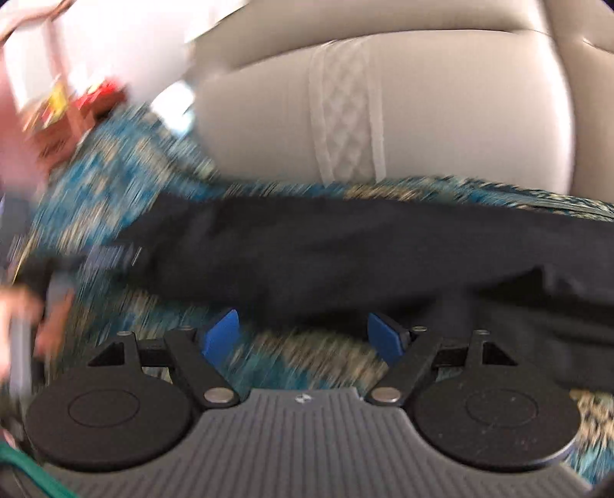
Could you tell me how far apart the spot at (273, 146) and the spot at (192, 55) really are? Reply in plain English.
Roughly 0.347 m.
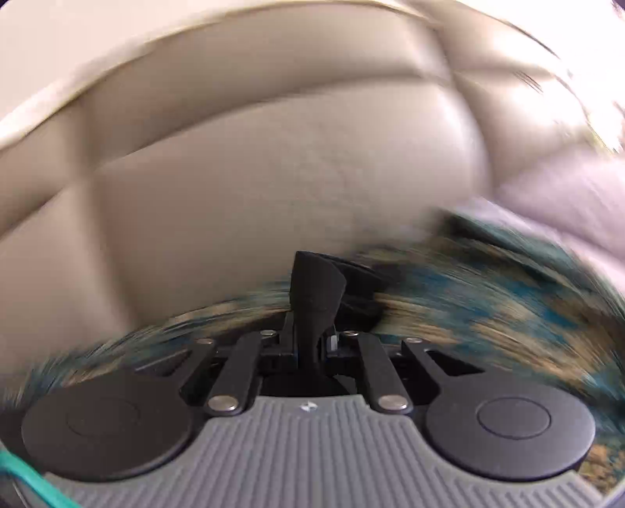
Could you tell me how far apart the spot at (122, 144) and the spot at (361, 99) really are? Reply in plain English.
Roughly 0.379 m.
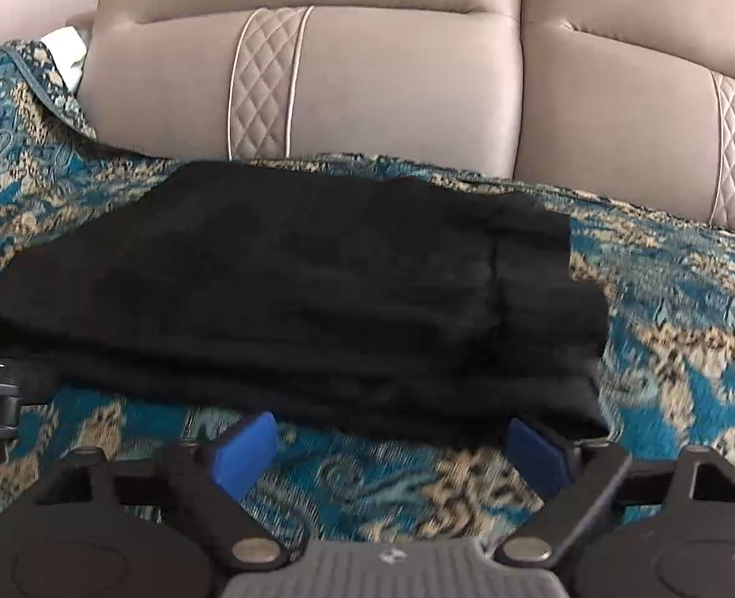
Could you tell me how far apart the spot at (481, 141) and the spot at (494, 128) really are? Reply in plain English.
Roughly 0.026 m.
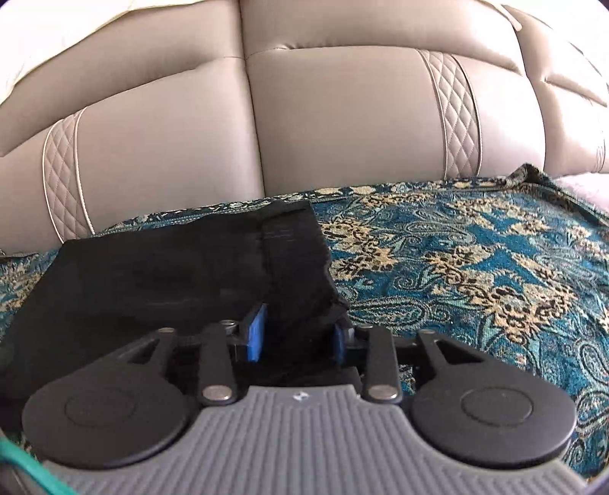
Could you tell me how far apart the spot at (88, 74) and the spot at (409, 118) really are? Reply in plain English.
Roughly 0.573 m.
